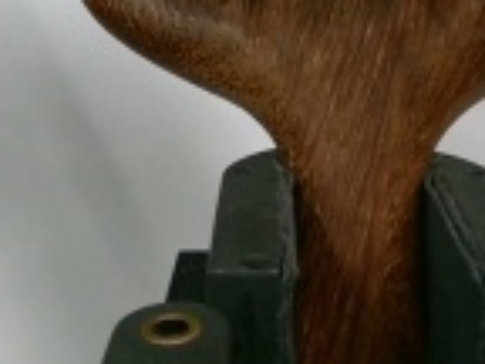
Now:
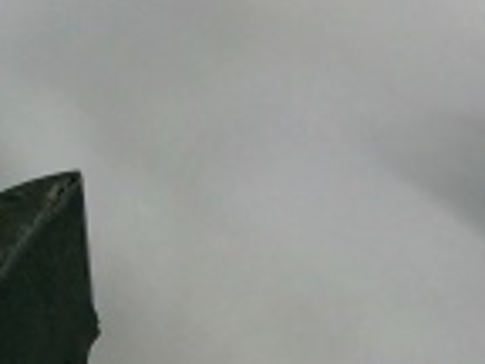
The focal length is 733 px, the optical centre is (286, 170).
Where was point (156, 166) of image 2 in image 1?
hidden
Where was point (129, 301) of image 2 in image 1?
hidden
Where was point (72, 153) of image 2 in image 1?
hidden
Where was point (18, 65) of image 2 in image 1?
hidden
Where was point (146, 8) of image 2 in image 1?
hidden
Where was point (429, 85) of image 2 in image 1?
out of view
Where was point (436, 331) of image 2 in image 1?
out of view
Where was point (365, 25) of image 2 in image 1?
out of view
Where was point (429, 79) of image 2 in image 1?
out of view
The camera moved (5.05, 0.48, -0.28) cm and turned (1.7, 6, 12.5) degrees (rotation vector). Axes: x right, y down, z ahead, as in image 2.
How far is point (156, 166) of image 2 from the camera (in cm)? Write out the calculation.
In image 1: hidden, so can't triangulate
Depth by eye ≈ 25.1 cm
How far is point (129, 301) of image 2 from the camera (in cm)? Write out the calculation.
In image 1: hidden, so can't triangulate
Depth by eye ≈ 21.1 cm
